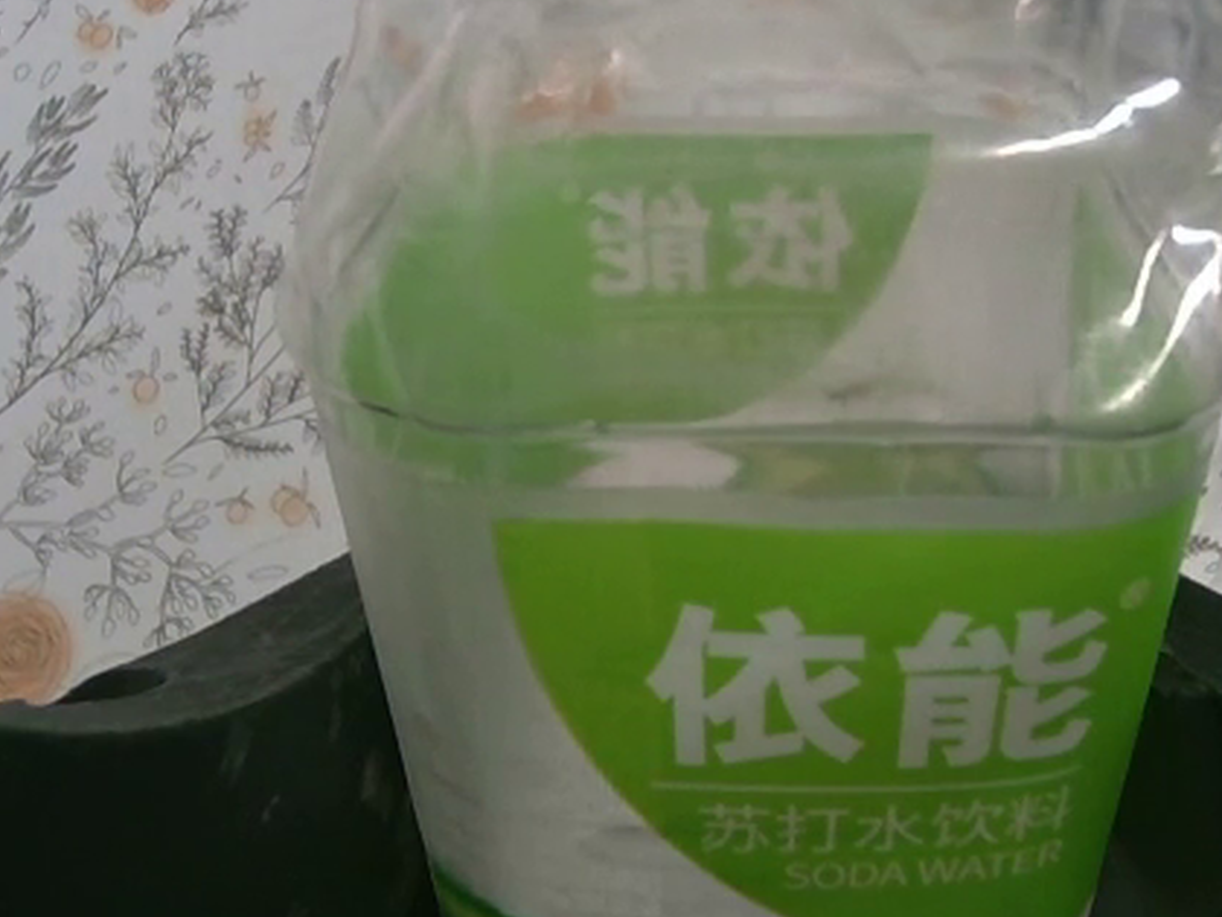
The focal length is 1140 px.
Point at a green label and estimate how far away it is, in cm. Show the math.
Pixel: (871, 726)
Edges: (581, 744), (1134, 732)
Size in pixels = √((1134 - 581)² + (744 - 732)²) = 553 px
Actual size ≈ 3.6 cm
Distance from the camera = focal length · actual size / size in pixels = 1140 · 3.6 / 553 = 7.4 cm
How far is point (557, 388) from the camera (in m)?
0.067
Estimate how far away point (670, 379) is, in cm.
6.7
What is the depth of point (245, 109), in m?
0.399
